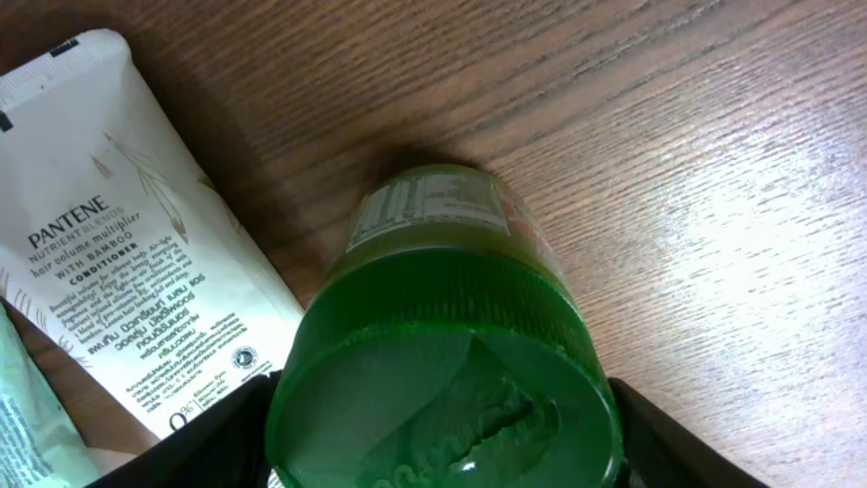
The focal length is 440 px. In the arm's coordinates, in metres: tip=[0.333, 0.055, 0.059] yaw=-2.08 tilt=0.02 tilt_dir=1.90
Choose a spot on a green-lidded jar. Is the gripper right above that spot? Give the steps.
Green-lidded jar: at (443, 392)
Where the gripper would land: (428, 403)
Offset right in the picture ≈ 0.003 m
Offset up in the picture ≈ 0.021 m
Picture right, in the arm's axes = (cos(yaw), sin(yaw)) = (cos(-2.08), sin(-2.08)) = (-0.487, -0.873)
Picture up, in the arm's axes = (-sin(yaw), cos(yaw)) = (0.873, -0.487)
Move = offset right · picture right + offset up · picture up = 0.003 · (-0.487, -0.873) + 0.021 · (0.873, -0.487) = (0.017, -0.013) m
Goal = tip + move = (0.333, 0.055) + (0.017, -0.013) = (0.350, 0.042) m
Distance to move = √(0.017² + (-0.013)²) = 0.021 m
Lined up (within 0.02 m)? 0.021 ≥ 0.02, so no
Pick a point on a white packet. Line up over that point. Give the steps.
White packet: at (140, 275)
Where the gripper would land: (428, 403)
Offset right in the picture ≈ -0.086 m
Offset up in the picture ≈ 0.007 m
Picture right, in the arm's axes = (cos(yaw), sin(yaw)) = (cos(-2.08), sin(-2.08)) = (-0.487, -0.873)
Picture up, in the arm's axes = (-sin(yaw), cos(yaw)) = (0.873, -0.487)
Move = offset right · picture right + offset up · picture up = -0.086 · (-0.487, -0.873) + 0.007 · (0.873, -0.487) = (0.048, 0.072) m
Goal = tip + move = (0.333, 0.055) + (0.048, 0.072) = (0.381, 0.127) m
Distance to move = √(0.048² + 0.072²) = 0.087 m
Lined up before the move (within 0.02 m)? 0.087 ≥ 0.02, so no
